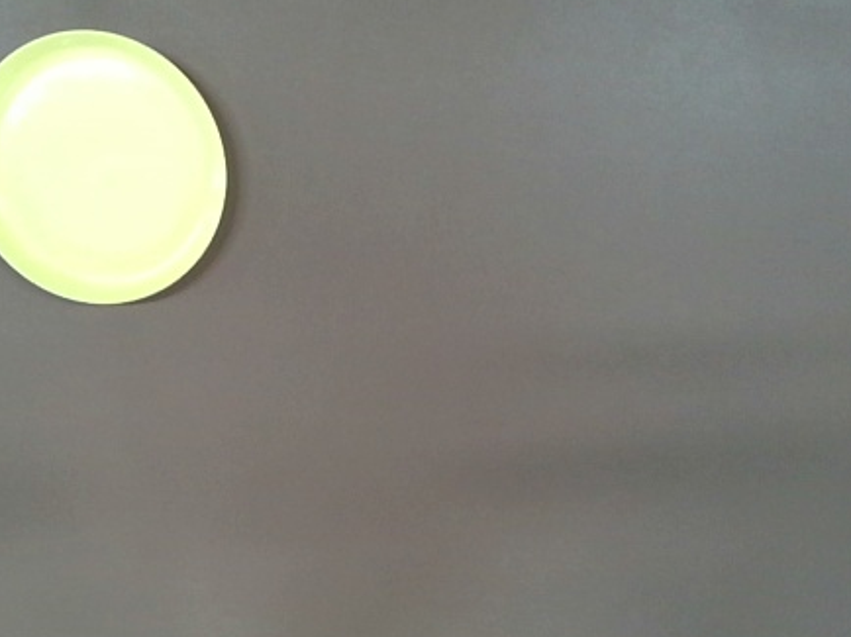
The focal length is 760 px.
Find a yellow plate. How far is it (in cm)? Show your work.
Location: (97, 165)
Opposite edges: (95, 32), (95, 302)
Apparent size = 302 - 32 = 270 px
True size ≈ 18.7 cm
Distance = focal length × true size / apparent size = 760 × 18.7 / 270 = 52.6 cm
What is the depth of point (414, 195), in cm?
55.9
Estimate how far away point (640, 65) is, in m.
0.53
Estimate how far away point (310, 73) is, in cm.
53.4
